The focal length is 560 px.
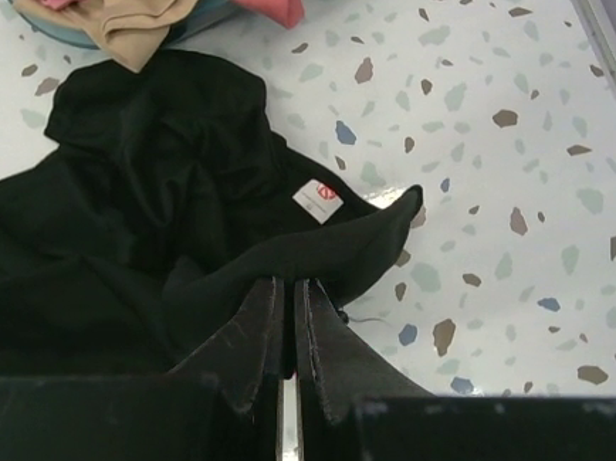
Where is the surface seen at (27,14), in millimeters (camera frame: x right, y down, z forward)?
(-182, -140, 353)

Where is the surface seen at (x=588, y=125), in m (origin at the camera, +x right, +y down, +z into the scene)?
(0.213, -0.080, 0.426)

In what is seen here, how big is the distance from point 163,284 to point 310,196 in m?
0.118

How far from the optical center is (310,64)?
434 millimetres

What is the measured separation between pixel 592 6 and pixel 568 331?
26.3cm

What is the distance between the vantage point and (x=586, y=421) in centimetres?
3.3

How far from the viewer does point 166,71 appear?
0.405 meters

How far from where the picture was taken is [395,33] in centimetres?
43.7

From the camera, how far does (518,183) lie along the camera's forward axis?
0.419 m

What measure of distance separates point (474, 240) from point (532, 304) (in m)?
0.061

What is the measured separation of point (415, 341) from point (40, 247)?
0.888 ft

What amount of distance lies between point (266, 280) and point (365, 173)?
0.962 feet

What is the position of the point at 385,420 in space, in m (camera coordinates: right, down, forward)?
(0.005, 0.011, 0.033)

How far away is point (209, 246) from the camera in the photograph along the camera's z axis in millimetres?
381

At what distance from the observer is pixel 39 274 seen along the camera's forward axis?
0.368 m

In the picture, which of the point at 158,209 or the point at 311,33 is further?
the point at 311,33

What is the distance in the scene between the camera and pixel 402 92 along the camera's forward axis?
0.430 meters

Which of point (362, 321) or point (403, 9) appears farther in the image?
point (403, 9)

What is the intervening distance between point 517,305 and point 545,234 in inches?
2.24

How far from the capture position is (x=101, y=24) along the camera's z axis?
1.098 ft

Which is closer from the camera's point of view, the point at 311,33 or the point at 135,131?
the point at 135,131
